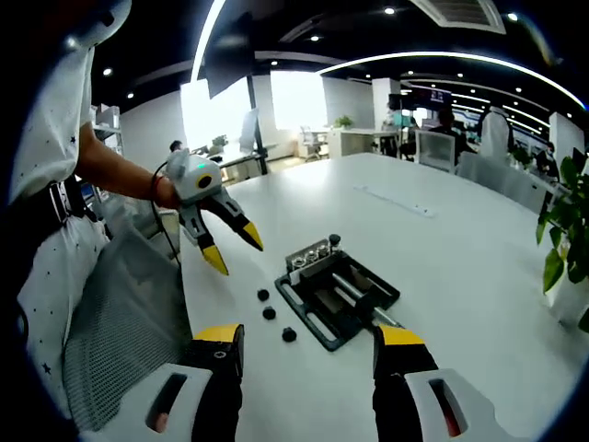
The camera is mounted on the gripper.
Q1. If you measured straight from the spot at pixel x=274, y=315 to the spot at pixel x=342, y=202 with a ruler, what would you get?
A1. about 40.0 centimetres

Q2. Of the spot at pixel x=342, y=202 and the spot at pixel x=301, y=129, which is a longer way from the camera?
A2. the spot at pixel x=301, y=129

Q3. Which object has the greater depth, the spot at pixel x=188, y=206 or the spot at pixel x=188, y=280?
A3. the spot at pixel x=188, y=280

